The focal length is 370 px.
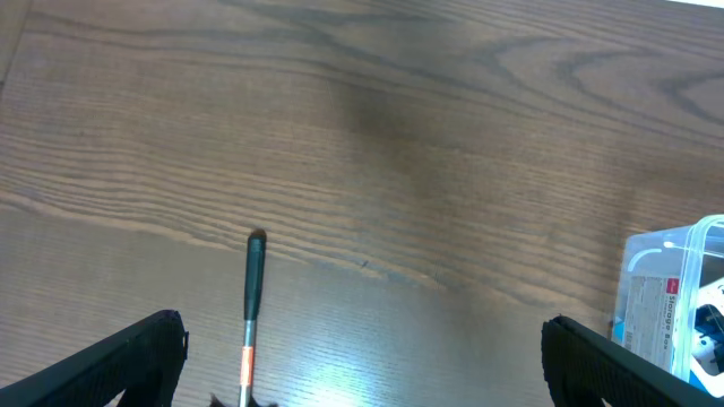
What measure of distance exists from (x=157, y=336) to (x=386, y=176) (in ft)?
1.03

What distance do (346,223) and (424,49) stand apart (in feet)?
0.69

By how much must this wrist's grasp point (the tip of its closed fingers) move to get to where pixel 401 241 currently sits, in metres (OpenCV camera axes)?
(0.038, 0.004, 0.278)

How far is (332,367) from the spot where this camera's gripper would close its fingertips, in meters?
0.29

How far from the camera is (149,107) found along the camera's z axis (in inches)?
15.70

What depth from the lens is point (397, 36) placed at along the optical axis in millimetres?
407

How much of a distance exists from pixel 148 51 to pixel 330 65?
20.7cm

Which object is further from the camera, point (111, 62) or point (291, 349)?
point (111, 62)

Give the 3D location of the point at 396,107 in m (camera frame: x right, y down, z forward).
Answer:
(0.034, -0.103, 0.394)

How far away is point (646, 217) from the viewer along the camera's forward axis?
0.37m

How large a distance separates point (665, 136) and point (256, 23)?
462 mm

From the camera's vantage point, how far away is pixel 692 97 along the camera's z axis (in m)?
0.39

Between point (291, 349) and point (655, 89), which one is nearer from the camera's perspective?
point (291, 349)

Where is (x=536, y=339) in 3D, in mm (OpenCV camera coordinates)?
(168, 133, 357)

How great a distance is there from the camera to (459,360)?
0.35 metres

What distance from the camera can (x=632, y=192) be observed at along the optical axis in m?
0.38

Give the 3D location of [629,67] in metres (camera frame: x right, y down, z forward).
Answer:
(0.289, -0.149, 0.397)

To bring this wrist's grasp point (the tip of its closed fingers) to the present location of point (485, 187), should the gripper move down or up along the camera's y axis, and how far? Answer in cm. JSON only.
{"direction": "up", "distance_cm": 5.1}

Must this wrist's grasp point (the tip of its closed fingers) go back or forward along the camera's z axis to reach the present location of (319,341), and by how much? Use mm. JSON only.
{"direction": "forward", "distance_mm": 264}

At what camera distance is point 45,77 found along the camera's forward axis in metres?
0.41

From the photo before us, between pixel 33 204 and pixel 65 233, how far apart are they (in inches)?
1.93

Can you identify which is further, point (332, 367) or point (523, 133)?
point (523, 133)

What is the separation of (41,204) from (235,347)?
0.849 ft

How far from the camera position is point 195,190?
1.260ft

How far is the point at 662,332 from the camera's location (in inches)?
11.03
